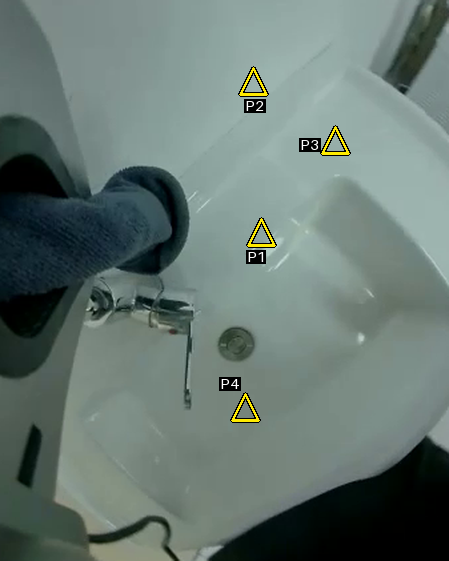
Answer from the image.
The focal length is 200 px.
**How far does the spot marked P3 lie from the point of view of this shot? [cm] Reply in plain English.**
About 23.4 centimetres.

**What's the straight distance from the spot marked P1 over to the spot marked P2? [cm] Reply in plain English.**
approx 19.5 centimetres

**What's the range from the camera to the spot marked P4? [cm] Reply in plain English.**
Roughly 39.4 centimetres from the viewpoint.

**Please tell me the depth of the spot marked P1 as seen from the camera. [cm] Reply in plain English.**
Looks like 27.6 centimetres.

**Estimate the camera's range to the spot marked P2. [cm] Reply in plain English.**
Somewhere near 16.9 centimetres.

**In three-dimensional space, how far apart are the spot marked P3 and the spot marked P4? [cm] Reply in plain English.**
I get 49.1 centimetres.

